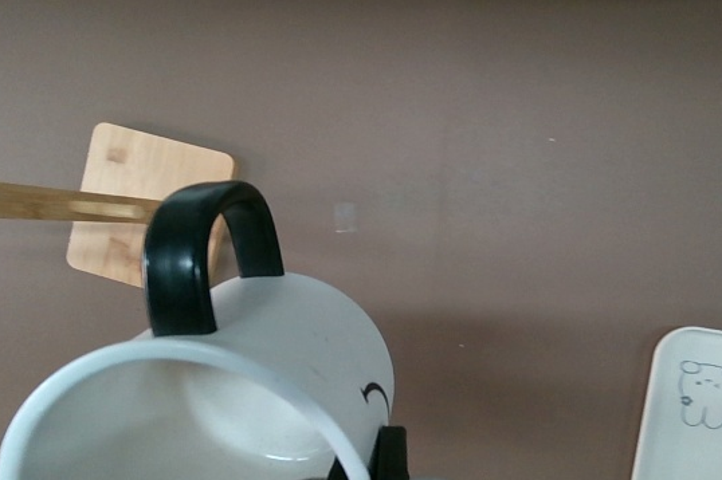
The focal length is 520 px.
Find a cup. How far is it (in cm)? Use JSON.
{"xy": [256, 381], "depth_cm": 12.7}
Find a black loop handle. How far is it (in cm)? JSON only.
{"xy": [176, 274], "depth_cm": 12.7}
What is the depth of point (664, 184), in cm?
49.4
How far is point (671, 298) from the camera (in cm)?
49.8
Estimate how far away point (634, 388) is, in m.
0.505
